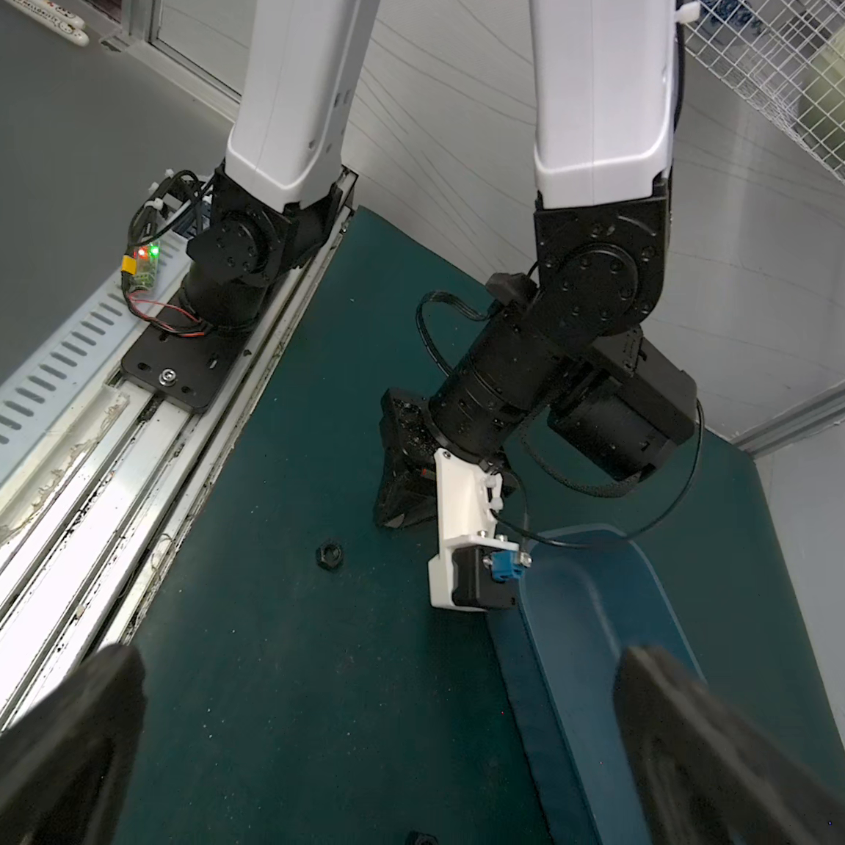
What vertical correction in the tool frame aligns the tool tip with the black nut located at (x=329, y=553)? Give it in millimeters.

192 mm down

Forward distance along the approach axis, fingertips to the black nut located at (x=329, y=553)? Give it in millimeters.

236 mm

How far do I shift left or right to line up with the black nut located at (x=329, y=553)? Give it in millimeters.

34 mm to the left

